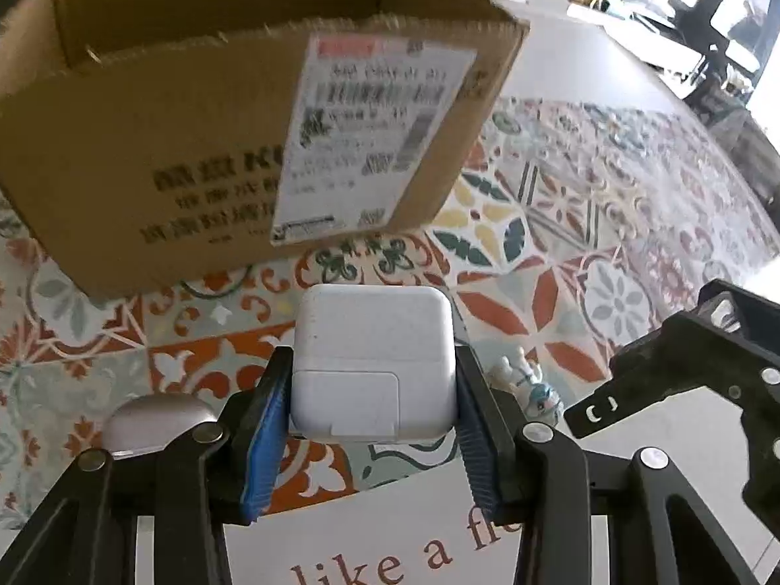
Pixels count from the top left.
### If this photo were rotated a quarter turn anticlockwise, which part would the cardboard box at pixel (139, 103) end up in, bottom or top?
bottom

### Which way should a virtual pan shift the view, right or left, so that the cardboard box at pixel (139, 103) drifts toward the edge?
right

